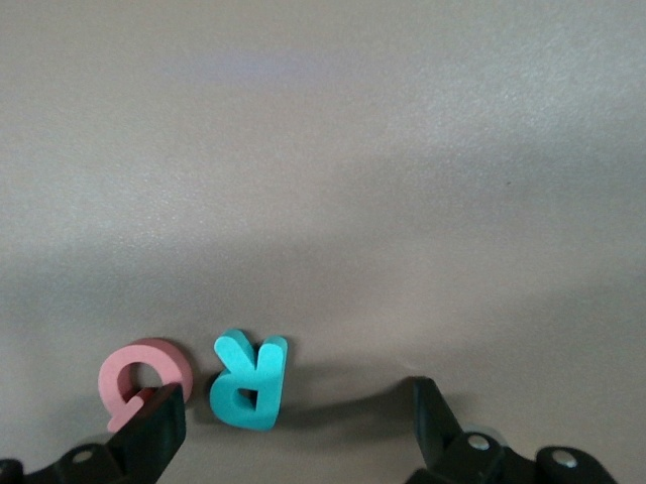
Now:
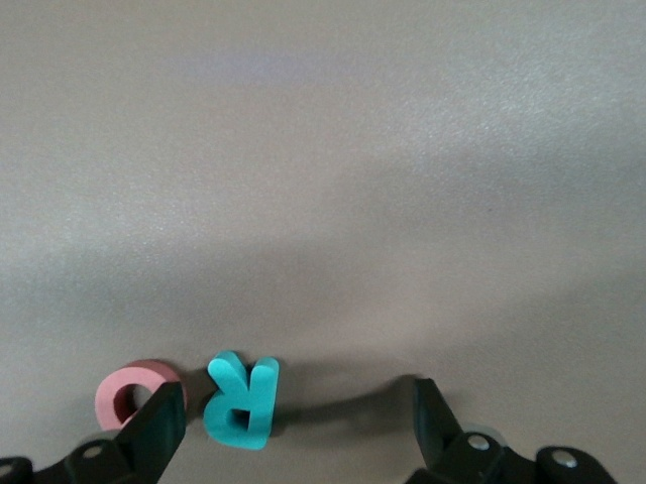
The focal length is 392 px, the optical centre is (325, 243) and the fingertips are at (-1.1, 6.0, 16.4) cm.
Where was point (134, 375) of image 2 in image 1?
[139, 353]
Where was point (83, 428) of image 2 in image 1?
[86, 407]
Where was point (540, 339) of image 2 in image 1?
[548, 336]
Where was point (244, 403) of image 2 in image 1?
[252, 383]
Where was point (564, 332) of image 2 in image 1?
[573, 328]
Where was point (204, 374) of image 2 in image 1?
[210, 352]
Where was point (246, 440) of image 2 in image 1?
[254, 420]
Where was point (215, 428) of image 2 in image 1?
[221, 407]
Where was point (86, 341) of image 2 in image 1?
[89, 319]
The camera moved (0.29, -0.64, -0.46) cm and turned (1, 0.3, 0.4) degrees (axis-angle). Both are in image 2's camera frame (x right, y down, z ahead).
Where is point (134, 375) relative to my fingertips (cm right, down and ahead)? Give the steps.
Match in image 1: (139, 353)
Lens distortion: small
Without the rotation = (139, 353) rotated by (-1, -0.3, -0.4) degrees = (136, 362)
Disparity in y = 362 − 375 = -13 px
Pixels from centre = 362 − 243 = 119 px
Depth = (focal length × move down − pixels from centre × move ahead) / disparity = (392 × (-0.64) − 119 × (-0.46)) / (-13) = (-250.88 − (-54.74)) / (-13) = -196.14 / (-13) = 15.1 cm
Right of the camera = (x − centre x) × depth / focal length = (134 − 325) × 15.1 / 392 = -7.4 cm
Down from the camera = (y − centre y) × depth / focal length = (375 − 243) × 15.1 / 392 = 5.1 cm
Offset = (right, down, depth) − fingertips = (-7.4, 5.1, 15.1) − (-1.1, 6.0, 16.4) = (-6.3, -0.9, -1.3) cm
Between the fingers? no
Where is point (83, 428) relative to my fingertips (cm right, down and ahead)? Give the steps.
Match in image 1: (86, 407)
Lens distortion: small
Without the rotation = (86, 407) rotated by (-1, -0.3, -0.4) degrees = (83, 417)
Disparity in y = 417 − 428 = -11 px
Pixels from centre = 417 − 243 = 174 px
Depth = (focal length × move down − pixels from centre × move ahead) / disparity = (392 × (-0.64) − 174 × (-0.46)) / (-11) = (-250.88 − (-80.04)) / (-11) = -170.84 / (-11) = 15.5 cm
Right of the camera ≈ -9.7 cm
Down from the camera ≈ 7.4 cm
Offset = (right, down, depth) − fingertips = (-9.7, 7.4, 15.5) − (-1.1, 6.0, 16.4) = (-8.6, 1.4, -0.9) cm
Between the fingers? no
